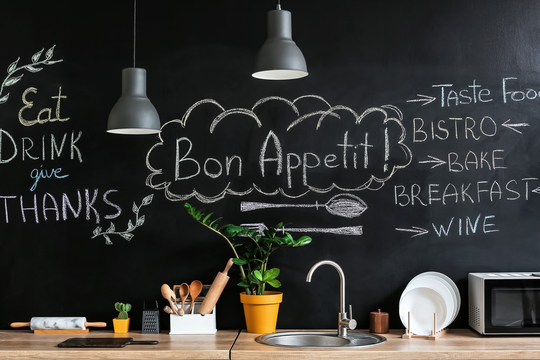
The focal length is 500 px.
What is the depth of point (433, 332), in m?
2.305
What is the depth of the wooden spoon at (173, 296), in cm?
243.8
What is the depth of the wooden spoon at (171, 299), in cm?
242.0
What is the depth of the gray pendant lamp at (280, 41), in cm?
196.9
